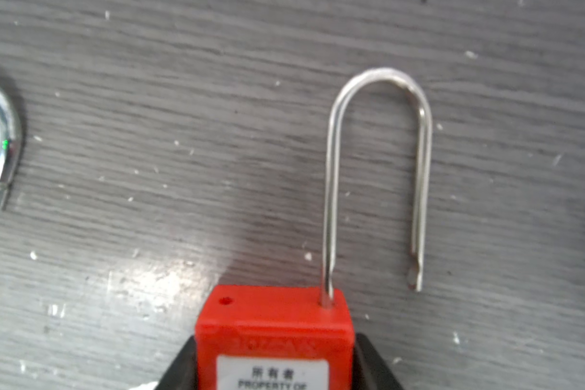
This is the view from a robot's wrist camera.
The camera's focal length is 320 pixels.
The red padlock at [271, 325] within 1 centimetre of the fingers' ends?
No.
